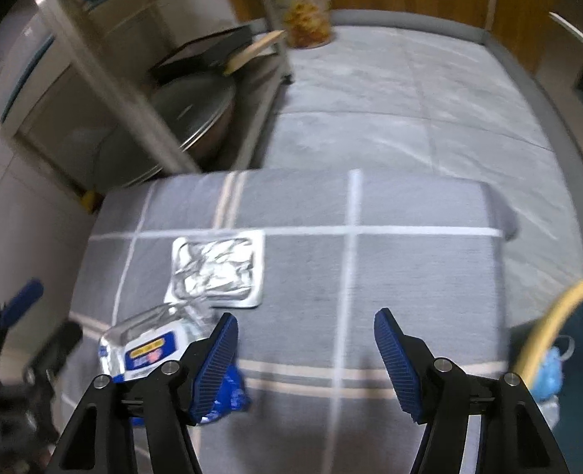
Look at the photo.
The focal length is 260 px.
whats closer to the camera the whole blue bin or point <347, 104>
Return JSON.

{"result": null}

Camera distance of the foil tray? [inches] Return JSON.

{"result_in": 8.7}

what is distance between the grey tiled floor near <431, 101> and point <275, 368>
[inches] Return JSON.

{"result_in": 29.4}

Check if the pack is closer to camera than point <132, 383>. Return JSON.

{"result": false}

